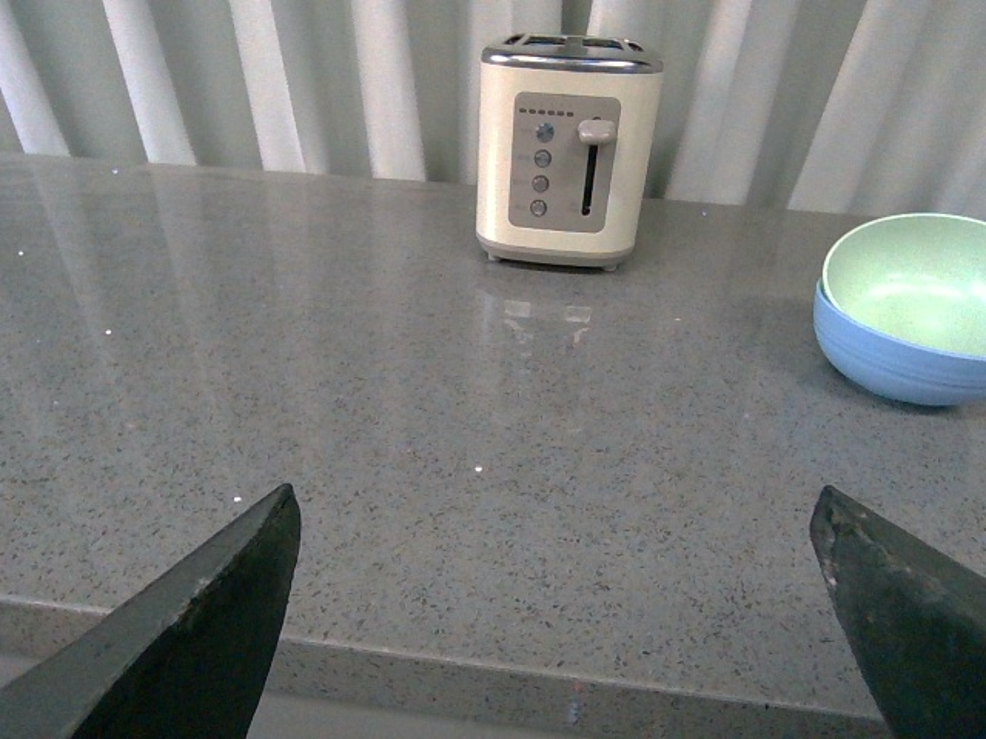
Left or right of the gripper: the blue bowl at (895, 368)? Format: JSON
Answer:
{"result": "right"}
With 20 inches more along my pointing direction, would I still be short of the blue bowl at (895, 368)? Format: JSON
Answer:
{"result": false}
